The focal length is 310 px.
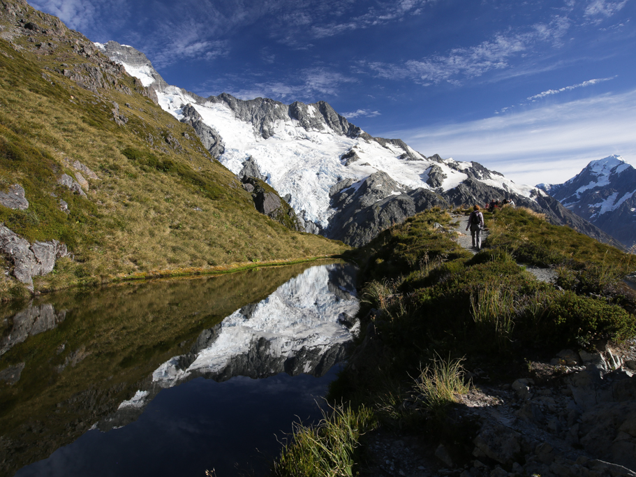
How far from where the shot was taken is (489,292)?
773 centimetres

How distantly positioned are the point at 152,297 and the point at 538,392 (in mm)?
18254

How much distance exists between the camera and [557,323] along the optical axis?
20.7ft

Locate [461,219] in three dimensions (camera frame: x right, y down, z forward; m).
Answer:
(14.24, -1.85, 30.59)

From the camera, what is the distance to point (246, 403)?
7.91 metres

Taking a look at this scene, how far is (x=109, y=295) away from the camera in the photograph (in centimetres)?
1764

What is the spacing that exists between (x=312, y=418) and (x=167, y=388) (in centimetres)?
398

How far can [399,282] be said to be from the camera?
14.2 m

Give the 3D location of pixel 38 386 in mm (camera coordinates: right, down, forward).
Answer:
(-6756, 3588, 7461)

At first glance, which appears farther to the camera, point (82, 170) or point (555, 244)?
point (82, 170)

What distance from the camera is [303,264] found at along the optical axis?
4778 cm

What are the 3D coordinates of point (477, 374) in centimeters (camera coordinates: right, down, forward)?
(324, 277, 625)

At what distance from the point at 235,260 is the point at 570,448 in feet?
109

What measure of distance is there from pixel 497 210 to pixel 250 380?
28597mm

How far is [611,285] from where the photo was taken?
814 centimetres

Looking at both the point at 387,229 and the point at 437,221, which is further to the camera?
the point at 387,229

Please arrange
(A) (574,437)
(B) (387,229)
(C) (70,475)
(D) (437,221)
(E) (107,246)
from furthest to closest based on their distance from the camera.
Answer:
(B) (387,229) → (D) (437,221) → (E) (107,246) → (C) (70,475) → (A) (574,437)

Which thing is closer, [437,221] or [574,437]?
[574,437]

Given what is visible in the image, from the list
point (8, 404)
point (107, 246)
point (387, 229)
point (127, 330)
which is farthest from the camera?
point (387, 229)

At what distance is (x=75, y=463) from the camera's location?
220 inches

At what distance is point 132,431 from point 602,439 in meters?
8.05

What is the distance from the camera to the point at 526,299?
7.58 m

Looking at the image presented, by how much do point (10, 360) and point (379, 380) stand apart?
10.1 meters
